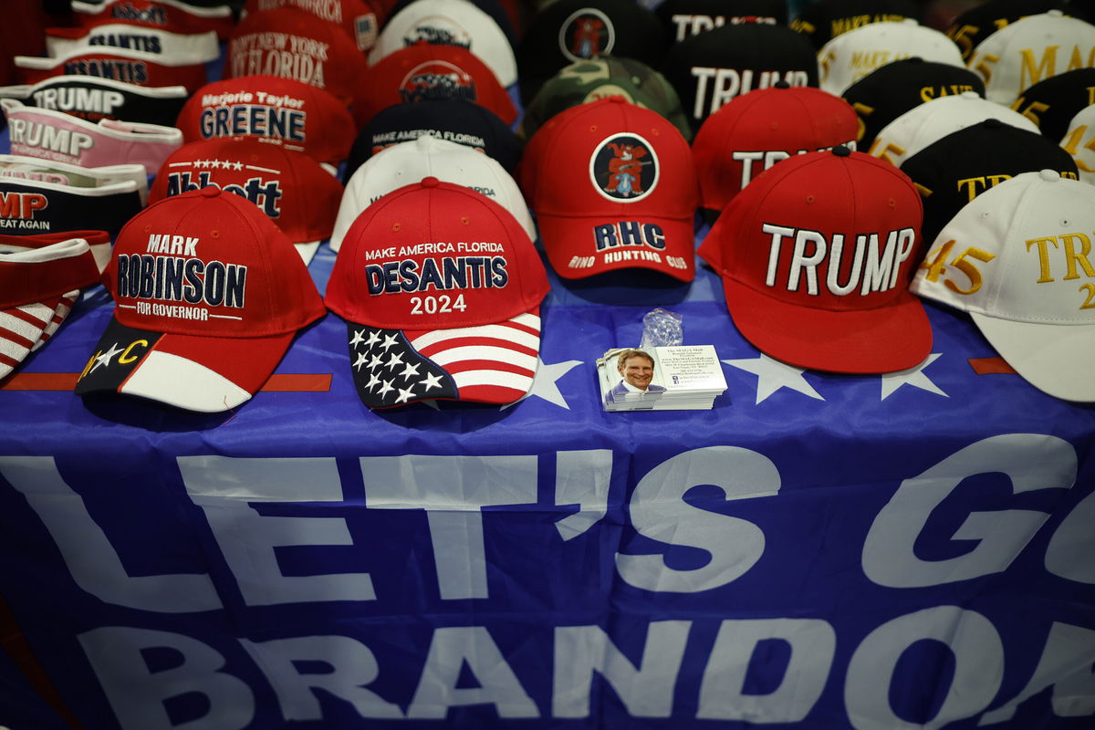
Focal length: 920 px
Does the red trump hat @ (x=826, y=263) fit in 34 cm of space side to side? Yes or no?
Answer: Yes.
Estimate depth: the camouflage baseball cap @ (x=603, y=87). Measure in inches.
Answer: Looks like 36.8 in.
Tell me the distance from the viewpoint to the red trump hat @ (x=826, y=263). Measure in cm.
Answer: I'd say 75.6 cm.
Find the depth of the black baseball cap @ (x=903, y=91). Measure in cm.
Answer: The black baseball cap @ (x=903, y=91) sits about 93.0 cm away.
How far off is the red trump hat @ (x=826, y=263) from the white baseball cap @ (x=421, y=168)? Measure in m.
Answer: Straight line: 0.359 m.
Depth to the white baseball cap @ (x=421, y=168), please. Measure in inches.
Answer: 32.3 in or so.
